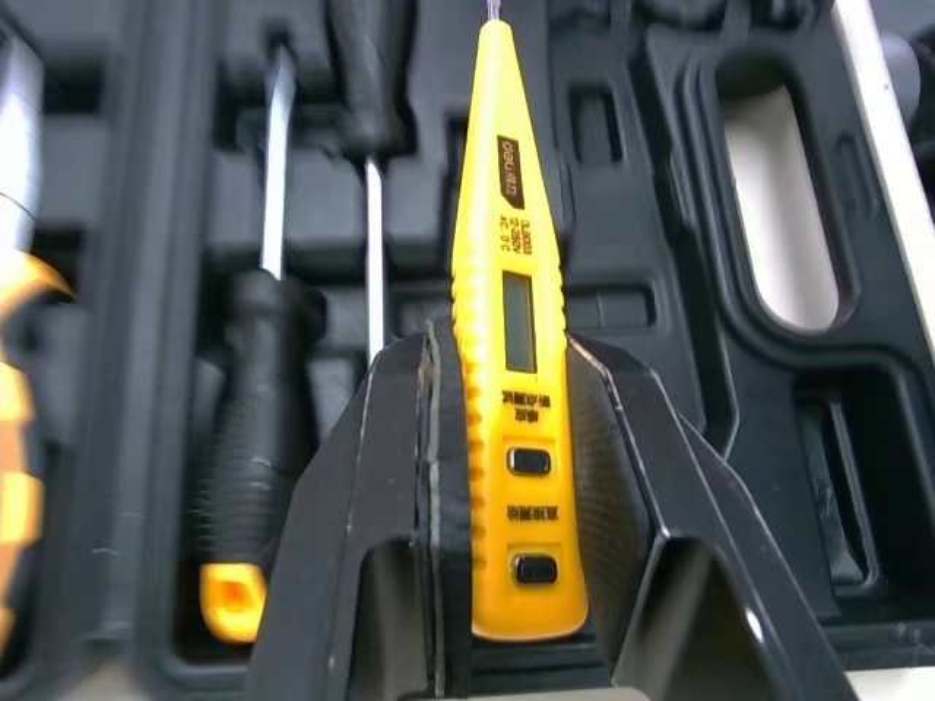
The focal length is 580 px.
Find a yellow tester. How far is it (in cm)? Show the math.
Position in the image: (514, 351)
Edge pixels: (454, 333), (564, 326)
Size in pixels = √((564 - 454)² + (333 - 326)²) = 110 px
Real size ≈ 1.7 cm
Depth = focal length · real size / size in pixels = 580 · 1.7 / 110 = 9.0 cm
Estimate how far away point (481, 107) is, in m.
0.102
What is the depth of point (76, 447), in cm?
12.2
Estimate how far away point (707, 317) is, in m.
0.140
